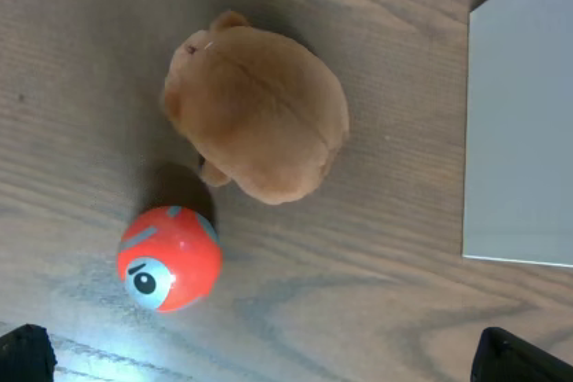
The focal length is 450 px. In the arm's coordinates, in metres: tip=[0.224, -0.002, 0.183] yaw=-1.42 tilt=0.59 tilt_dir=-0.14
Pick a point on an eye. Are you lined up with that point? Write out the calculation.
Eye: at (147, 281)
Going straight down, the gripper lands at: (201, 285)
Offset right in the picture ~ -0.028 m
Offset up in the picture ~ 0.002 m
Picture right, in the arm's axes = (cos(yaw), sin(yaw)) = (cos(-1.42), sin(-1.42)) = (0.150, -0.989)
Picture up, in the arm's axes = (-sin(yaw), cos(yaw)) = (0.989, 0.150)
Move = offset right * picture right + offset up * picture up = -0.028 * (0.150, -0.989) + 0.002 * (0.989, 0.150) = (-0.002, 0.028) m
New position = tip + move = (0.224, -0.002) + (-0.002, 0.028) = (0.222, 0.026) m
Length of the move = sqrt((-0.002)**2 + 0.028**2) = 0.028 m
Lined up (within 0.02 m)? 0.028 >= 0.02, so no
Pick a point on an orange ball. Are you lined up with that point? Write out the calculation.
Orange ball: at (168, 263)
Going straight down, the gripper lands at: (201, 285)
Offset right in the picture ~ -0.018 m
Offset up in the picture ~ 0.012 m
Picture right, in the arm's axes = (cos(yaw), sin(yaw)) = (cos(-1.42), sin(-1.42)) = (0.150, -0.989)
Picture up, in the arm's axes = (-sin(yaw), cos(yaw)) = (0.989, 0.150)
Move = offset right * picture right + offset up * picture up = -0.018 * (0.150, -0.989) + 0.012 * (0.989, 0.150) = (0.009, 0.020) m
New position = tip + move = (0.224, -0.002) + (0.009, 0.020) = (0.233, 0.018) m
Length of the move = sqrt(0.009**2 + 0.020**2) = 0.022 m
Lined up (within 0.02 m)? 0.022 >= 0.02, so no
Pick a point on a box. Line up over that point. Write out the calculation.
Box: at (562, 213)
Going straight down, the gripper lands at: (201, 285)
Offset right in the picture ~ 0.187 m
Offset up in the picture ~ 0.038 m
Picture right, in the arm's axes = (cos(yaw), sin(yaw)) = (cos(-1.42), sin(-1.42)) = (0.150, -0.989)
Picture up, in the arm's axes = (-sin(yaw), cos(yaw)) = (0.989, 0.150)
Move = offset right * picture right + offset up * picture up = 0.187 * (0.150, -0.989) + 0.038 * (0.989, 0.150) = (0.066, -0.179) m
New position = tip + move = (0.224, -0.002) + (0.066, -0.179) = (0.290, -0.181) m
Length of the move = sqrt(0.066**2 + (-0.179)**2) = 0.191 m
Lined up before the move (within 0.02 m)? 0.191 >= 0.02, so no
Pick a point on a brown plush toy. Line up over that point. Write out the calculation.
Brown plush toy: at (254, 95)
Going straight down, the gripper lands at: (201, 285)
Offset right in the picture ~ 0.022 m
Offset up in the picture ~ 0.096 m
Picture right, in the arm's axes = (cos(yaw), sin(yaw)) = (cos(-1.42), sin(-1.42)) = (0.150, -0.989)
Picture up, in the arm's axes = (-sin(yaw), cos(yaw)) = (0.989, 0.150)
Move = offset right * picture right + offset up * picture up = 0.022 * (0.150, -0.989) + 0.096 * (0.989, 0.150) = (0.098, -0.007) m
New position = tip + move = (0.224, -0.002) + (0.098, -0.007) = (0.322, -0.009) m
Length of the move = sqrt(0.098**2 + (-0.007)**2) = 0.098 m
Lined up before the move (within 0.02 m)? 0.098 >= 0.02, so no
